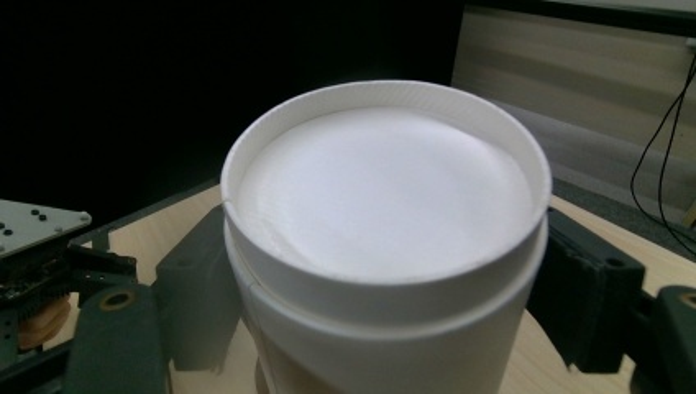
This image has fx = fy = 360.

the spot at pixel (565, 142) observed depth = 1.54 metres
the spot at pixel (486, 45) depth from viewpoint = 1.57 metres
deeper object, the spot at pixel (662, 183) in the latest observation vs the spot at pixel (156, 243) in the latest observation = the spot at pixel (662, 183) in the latest observation
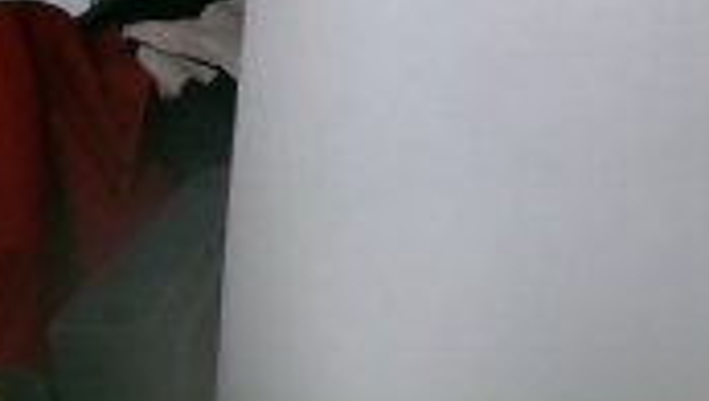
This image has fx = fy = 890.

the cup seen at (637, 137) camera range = 0.05 metres
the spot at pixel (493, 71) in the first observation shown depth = 1.60 metres
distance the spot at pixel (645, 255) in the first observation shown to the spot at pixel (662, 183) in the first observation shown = 1.26 metres
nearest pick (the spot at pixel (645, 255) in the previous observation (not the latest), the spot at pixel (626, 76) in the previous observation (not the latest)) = the spot at pixel (645, 255) in the previous observation (not the latest)
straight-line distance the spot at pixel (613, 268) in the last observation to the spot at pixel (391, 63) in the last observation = 0.02 metres
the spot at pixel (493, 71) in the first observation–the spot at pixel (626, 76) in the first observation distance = 0.50 metres
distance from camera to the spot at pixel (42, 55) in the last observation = 0.35 metres
